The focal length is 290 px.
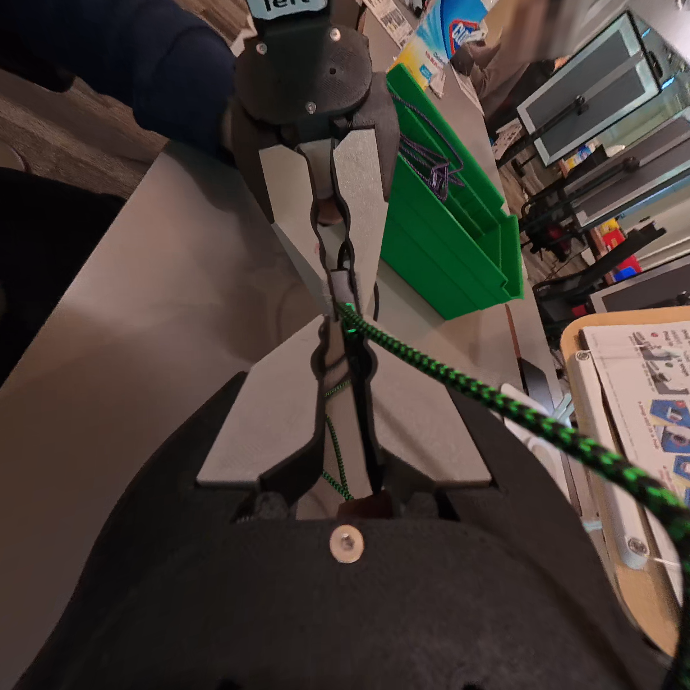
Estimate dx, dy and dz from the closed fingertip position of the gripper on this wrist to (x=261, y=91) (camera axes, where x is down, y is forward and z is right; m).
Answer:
(-0.121, 0.002, -0.044)

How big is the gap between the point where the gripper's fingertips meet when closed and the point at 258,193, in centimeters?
8.3

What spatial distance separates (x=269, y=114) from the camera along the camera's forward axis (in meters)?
0.154

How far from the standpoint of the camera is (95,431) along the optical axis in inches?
6.17

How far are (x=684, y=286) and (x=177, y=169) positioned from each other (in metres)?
0.975

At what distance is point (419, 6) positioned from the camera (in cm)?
102.0

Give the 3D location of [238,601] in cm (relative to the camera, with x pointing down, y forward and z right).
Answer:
(3.8, 4.3, -1.6)

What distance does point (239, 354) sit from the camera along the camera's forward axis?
0.220 metres

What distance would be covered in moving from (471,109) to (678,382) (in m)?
1.179

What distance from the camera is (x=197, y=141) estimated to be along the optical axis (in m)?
0.250

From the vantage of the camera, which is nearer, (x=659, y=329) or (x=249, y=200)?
(x=249, y=200)

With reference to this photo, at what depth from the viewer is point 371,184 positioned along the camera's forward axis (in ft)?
0.516

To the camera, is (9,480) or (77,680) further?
(9,480)

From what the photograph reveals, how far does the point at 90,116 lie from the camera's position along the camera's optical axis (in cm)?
98.0

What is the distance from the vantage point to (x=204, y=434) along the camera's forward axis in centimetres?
7.4

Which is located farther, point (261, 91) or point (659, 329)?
point (659, 329)

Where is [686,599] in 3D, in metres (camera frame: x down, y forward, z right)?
(0.039, 0.045, 0.053)

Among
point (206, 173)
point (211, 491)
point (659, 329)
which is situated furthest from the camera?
point (659, 329)

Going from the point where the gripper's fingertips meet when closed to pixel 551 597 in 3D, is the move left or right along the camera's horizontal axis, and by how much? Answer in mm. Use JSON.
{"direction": "right", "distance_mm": 32}

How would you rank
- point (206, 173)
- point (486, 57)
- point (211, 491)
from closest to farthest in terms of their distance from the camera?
point (211, 491) < point (206, 173) < point (486, 57)

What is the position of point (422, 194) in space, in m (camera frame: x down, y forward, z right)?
(-0.151, 0.291, 0.078)

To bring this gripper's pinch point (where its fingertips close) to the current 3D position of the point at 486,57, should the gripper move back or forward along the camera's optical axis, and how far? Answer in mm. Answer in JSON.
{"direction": "forward", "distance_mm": 1267}

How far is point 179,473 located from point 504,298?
37.9cm

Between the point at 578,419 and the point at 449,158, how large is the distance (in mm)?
395

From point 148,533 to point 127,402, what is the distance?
0.146 metres

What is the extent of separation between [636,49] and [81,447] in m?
1.512

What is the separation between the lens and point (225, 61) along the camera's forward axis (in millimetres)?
226
